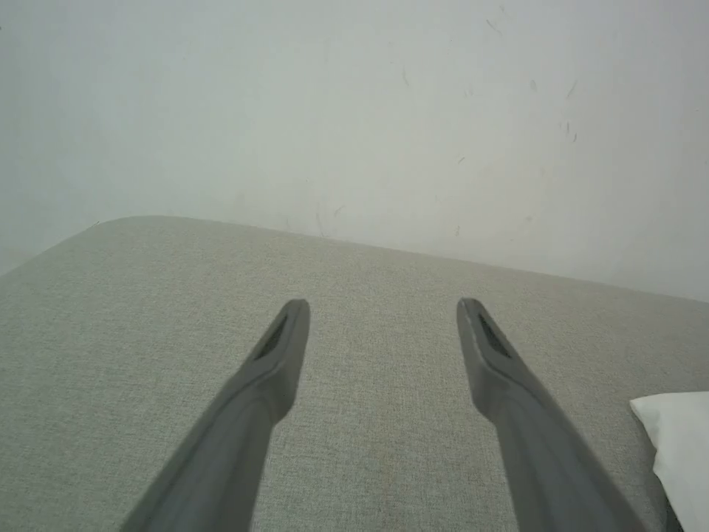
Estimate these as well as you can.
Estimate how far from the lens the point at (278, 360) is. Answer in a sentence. It's about 83 mm away.
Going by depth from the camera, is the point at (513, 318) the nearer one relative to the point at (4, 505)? no
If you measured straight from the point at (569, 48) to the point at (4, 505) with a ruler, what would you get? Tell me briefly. Around 758 mm, point to point.
